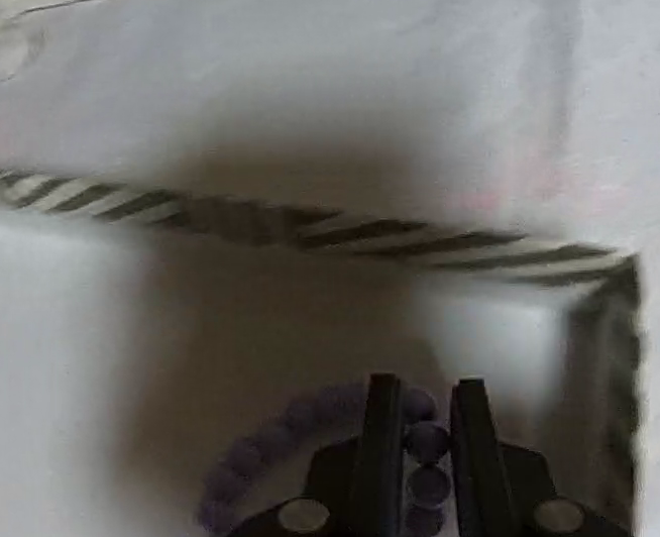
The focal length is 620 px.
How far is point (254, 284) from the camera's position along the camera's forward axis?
6.92 inches

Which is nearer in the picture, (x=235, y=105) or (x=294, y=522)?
(x=294, y=522)

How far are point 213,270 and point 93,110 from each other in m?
0.099

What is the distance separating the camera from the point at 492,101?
190 mm

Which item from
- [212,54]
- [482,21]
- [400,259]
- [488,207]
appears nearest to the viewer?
[400,259]

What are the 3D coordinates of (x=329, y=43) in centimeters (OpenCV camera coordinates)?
(-0.2, -8.2, 21.6)

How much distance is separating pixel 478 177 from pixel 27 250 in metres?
0.156

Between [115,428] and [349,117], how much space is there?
12.2 centimetres

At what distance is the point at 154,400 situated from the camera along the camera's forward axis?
6.67 inches

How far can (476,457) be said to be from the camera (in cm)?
9.0

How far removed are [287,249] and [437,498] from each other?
0.240 feet

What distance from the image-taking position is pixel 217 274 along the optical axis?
0.180m

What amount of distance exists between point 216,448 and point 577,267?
0.103 meters

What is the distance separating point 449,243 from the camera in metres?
0.135

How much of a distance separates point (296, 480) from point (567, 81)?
5.89 inches

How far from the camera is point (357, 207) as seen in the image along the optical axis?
0.184 m

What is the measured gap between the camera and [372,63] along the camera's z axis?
0.680 feet

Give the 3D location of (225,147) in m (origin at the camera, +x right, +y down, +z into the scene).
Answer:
(-0.036, -0.040, 0.205)

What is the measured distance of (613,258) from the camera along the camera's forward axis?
0.121 m

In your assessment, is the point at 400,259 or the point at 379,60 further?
the point at 379,60

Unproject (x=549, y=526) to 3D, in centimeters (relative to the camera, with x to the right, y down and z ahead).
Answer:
(2.7, 3.4, 7.2)

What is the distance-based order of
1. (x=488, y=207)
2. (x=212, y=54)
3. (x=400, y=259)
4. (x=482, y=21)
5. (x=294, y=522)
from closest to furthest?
(x=294, y=522) < (x=400, y=259) < (x=488, y=207) < (x=482, y=21) < (x=212, y=54)

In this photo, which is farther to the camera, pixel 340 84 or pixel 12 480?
pixel 340 84
